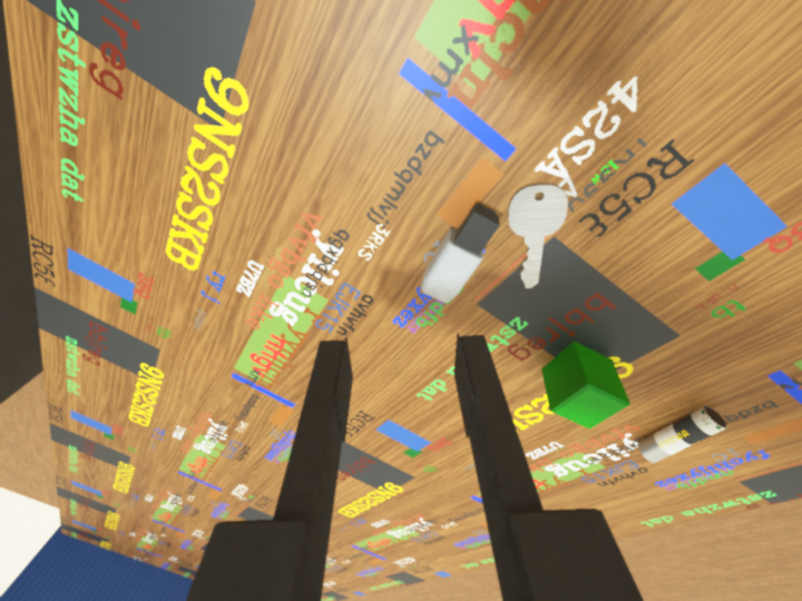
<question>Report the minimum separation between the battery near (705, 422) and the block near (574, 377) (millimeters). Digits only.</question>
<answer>67</answer>
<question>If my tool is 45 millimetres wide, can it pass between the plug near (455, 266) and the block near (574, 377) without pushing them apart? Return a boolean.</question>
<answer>True</answer>
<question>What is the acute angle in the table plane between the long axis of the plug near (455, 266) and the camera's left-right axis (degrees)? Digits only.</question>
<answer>66</answer>
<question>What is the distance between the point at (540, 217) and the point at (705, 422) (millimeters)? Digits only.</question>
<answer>167</answer>
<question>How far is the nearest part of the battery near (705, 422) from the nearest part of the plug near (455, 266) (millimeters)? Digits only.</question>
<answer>170</answer>
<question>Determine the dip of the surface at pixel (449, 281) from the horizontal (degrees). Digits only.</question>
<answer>0</answer>
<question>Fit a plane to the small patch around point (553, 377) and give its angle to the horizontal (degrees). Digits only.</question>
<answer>90</answer>
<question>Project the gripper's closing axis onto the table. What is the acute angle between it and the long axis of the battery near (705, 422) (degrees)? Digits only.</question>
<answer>65</answer>
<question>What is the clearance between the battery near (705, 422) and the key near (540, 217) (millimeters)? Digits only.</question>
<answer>137</answer>
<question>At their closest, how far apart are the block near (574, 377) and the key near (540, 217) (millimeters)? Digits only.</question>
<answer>46</answer>
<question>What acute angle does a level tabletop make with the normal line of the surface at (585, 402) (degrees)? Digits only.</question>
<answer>90</answer>
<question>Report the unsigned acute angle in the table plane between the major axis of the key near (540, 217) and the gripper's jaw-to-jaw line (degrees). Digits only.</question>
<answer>85</answer>
